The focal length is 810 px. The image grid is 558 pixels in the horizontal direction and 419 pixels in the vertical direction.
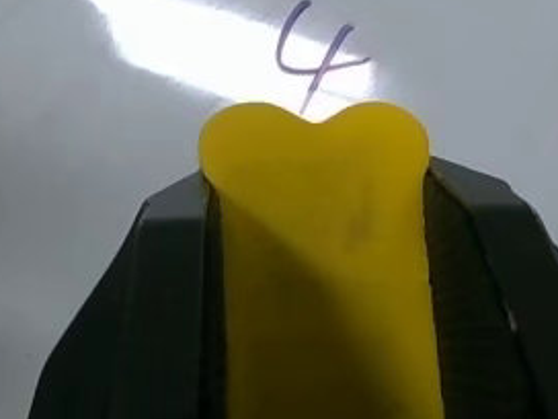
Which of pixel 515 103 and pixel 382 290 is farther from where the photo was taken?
pixel 515 103

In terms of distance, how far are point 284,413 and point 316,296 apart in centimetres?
1.3

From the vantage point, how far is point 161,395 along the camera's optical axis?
0.210 feet

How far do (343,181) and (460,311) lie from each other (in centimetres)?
2.1

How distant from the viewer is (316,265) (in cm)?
9.3

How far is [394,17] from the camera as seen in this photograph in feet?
0.59

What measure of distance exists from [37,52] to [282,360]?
0.14 m

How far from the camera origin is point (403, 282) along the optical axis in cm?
9.3

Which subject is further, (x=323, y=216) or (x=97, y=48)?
(x=97, y=48)

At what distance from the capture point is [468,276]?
8.1 cm

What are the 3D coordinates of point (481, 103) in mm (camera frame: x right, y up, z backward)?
(43, 23, -173)

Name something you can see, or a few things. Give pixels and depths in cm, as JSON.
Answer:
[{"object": "drawings", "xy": [319, 58], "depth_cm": 18.4}]

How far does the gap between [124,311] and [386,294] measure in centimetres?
3.2

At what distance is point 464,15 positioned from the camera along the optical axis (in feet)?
0.57

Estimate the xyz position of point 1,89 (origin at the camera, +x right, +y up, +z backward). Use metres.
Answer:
(-0.073, 0.032, -0.208)

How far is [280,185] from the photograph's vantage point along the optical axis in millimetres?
95

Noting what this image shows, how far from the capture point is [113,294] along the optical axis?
0.247 ft
